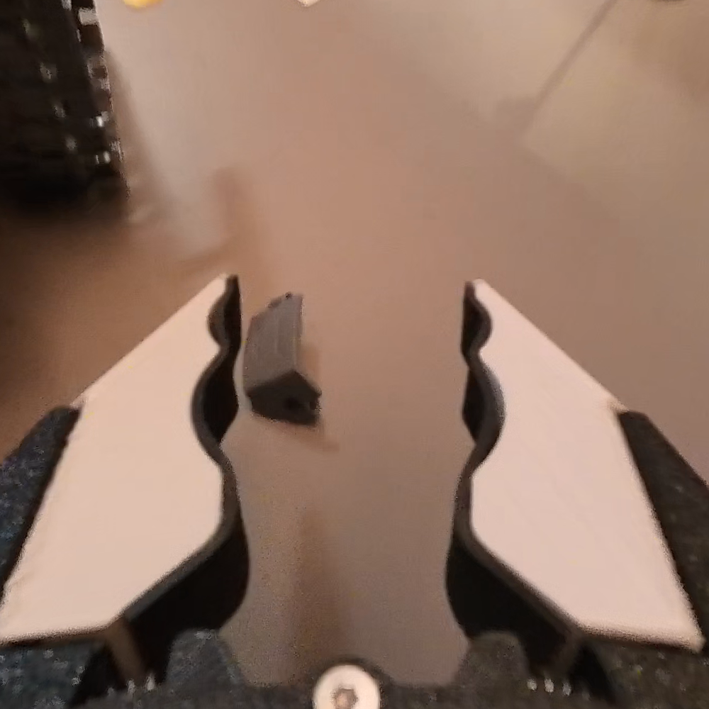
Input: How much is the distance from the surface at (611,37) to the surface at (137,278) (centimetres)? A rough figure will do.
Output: 28
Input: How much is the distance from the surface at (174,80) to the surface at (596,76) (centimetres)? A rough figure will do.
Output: 21
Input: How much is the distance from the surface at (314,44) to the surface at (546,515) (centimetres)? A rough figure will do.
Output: 26
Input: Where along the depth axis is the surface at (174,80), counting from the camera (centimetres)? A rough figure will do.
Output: 25
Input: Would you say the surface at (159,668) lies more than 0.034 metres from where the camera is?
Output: yes
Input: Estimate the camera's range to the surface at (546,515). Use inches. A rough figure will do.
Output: 3
